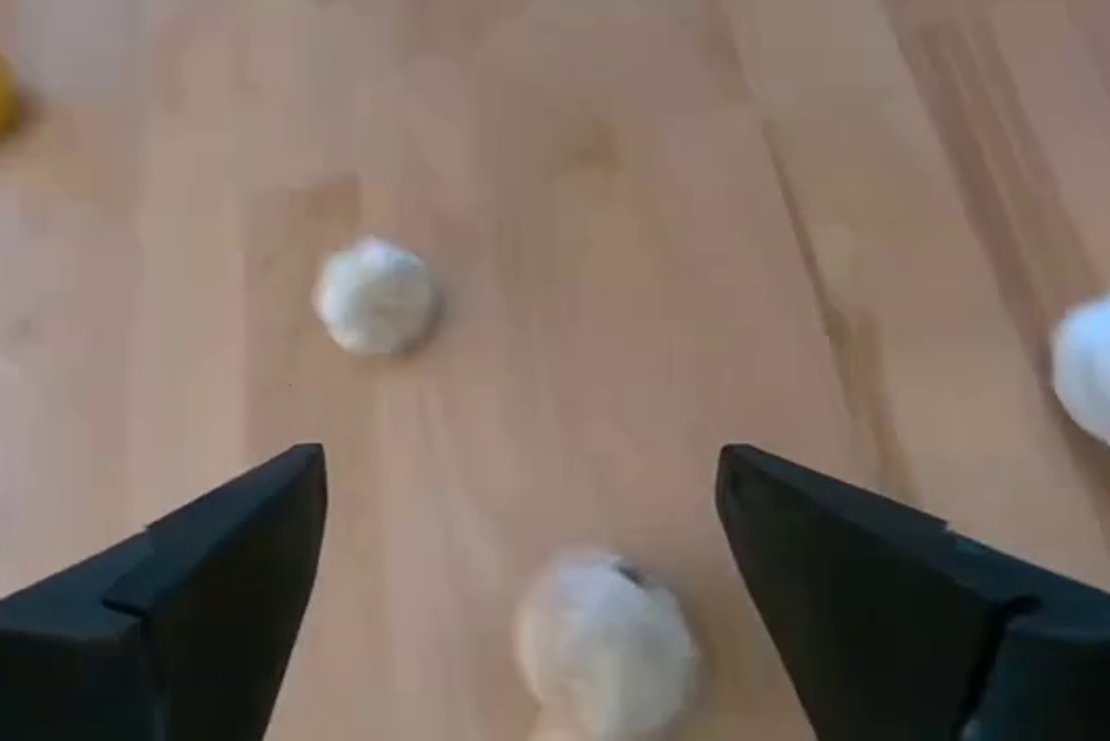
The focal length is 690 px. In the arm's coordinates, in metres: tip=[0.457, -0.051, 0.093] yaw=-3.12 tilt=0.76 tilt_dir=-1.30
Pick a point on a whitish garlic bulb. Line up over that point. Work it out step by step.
Whitish garlic bulb: at (606, 647)
Going straight down, the gripper lands at: (574, 556)
Offset right in the picture ≈ 0.008 m
Offset up in the picture ≈ -0.024 m
Picture right, in the arm's axes = (cos(yaw), sin(yaw)) = (cos(-3.12), sin(-3.12)) = (-1.000, -0.022)
Picture up, in the arm's axes = (-sin(yaw), cos(yaw)) = (0.022, -1.000)
Move = offset right × picture right + offset up × picture up = 0.008 × (-1.000, -0.022) + (-0.024) × (0.022, -1.000) = (-0.009, 0.024) m
Goal = tip + move = (0.457, -0.051) + (-0.009, 0.024) = (0.448, -0.027) m
Length of the move = √((-0.009)² + 0.024²) = 0.026 m
Lined up to begin with (within 0.02 m)? 0.026 ≥ 0.02, so no
